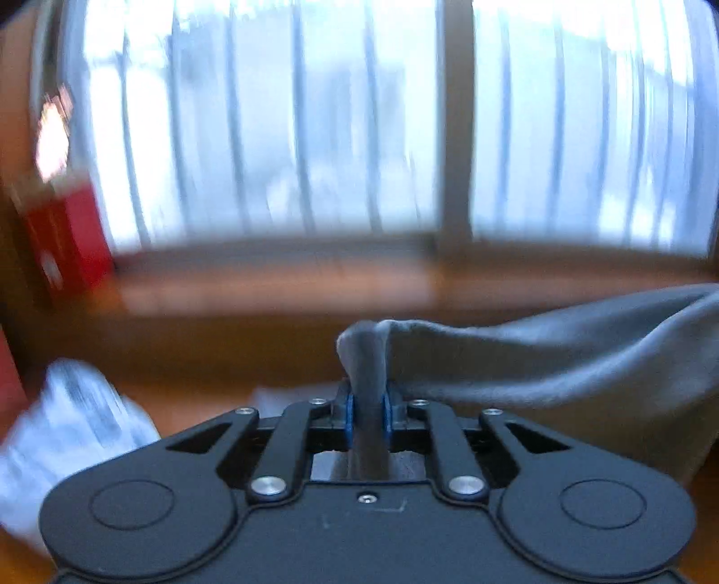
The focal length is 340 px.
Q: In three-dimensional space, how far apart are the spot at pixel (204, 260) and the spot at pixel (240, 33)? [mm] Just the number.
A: 375
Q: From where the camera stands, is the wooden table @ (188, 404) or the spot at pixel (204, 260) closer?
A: wooden table @ (188, 404)
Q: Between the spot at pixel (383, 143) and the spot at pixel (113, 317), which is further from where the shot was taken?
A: spot at pixel (383, 143)
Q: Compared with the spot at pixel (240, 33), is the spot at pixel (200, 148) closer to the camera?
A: No
